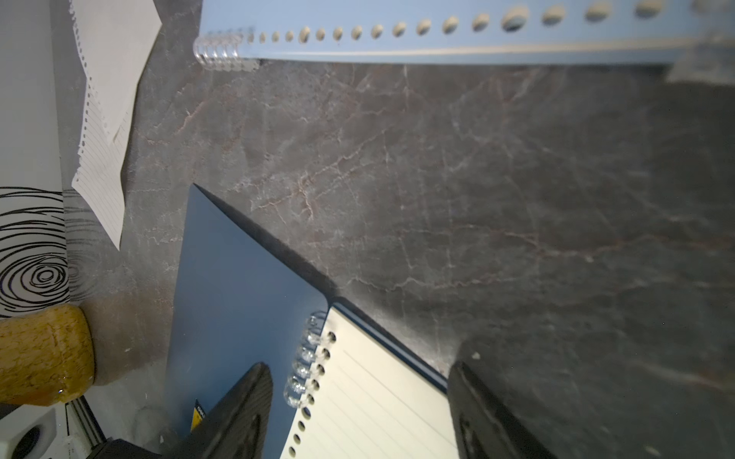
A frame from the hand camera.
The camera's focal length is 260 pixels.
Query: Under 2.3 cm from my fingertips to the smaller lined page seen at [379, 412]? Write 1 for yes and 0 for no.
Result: 0
